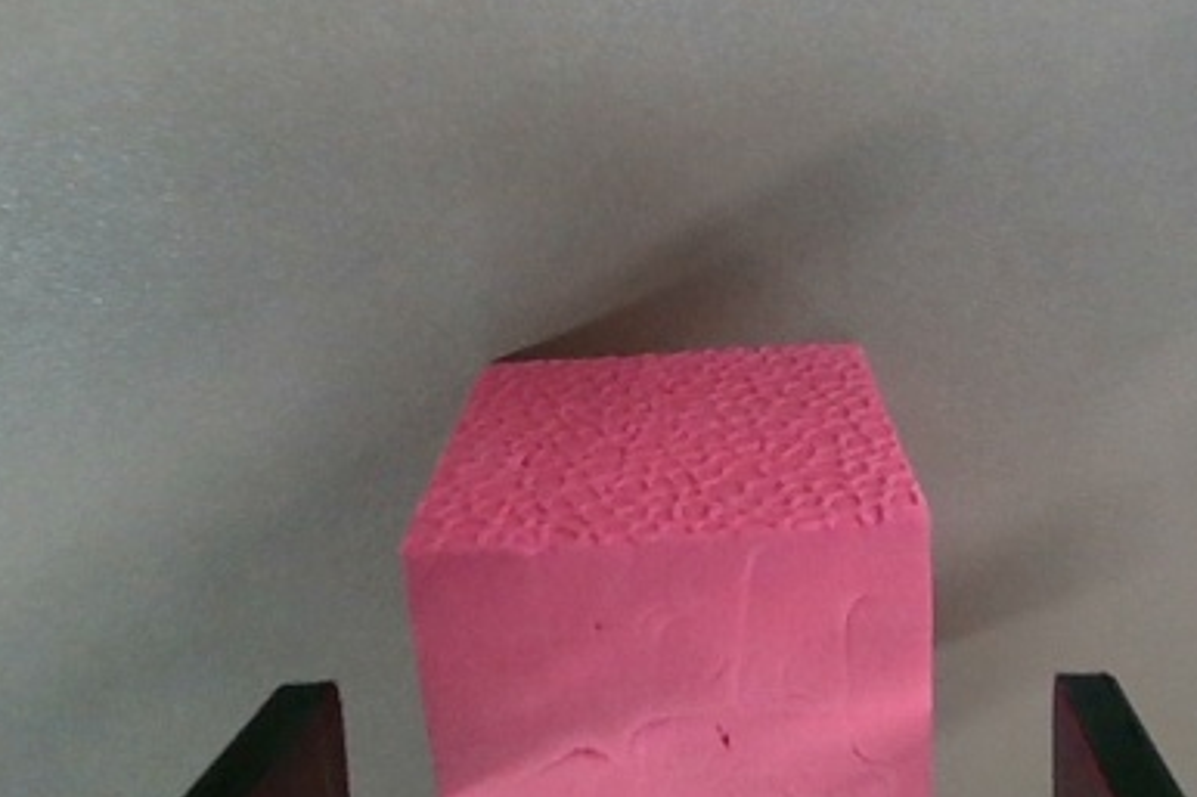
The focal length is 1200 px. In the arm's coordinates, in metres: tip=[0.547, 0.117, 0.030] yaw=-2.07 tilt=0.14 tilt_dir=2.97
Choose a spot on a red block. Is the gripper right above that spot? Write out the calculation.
Red block: at (677, 693)
Spot straight below the gripper: (700, 699)
Gap right in the picture: about -0.002 m
Gap up in the picture: about 0.015 m
Picture right, in the arm's axes = (cos(yaw), sin(yaw)) = (cos(-2.07), sin(-2.07)) = (-0.479, -0.878)
Picture up, in the arm's axes = (-sin(yaw), cos(yaw)) = (0.878, -0.479)
Move = gap right * picture right + gap up * picture up = -0.002 * (-0.479, -0.878) + 0.015 * (0.878, -0.479) = (0.014, -0.005) m
Goal = tip + move = (0.547, 0.117) + (0.014, -0.005) = (0.561, 0.112) m
Distance to move = sqrt(0.014^2 + (-0.005)^2) = 0.015 m
Lined up (within 0.02 m)? 0.015 < 0.02, so yes
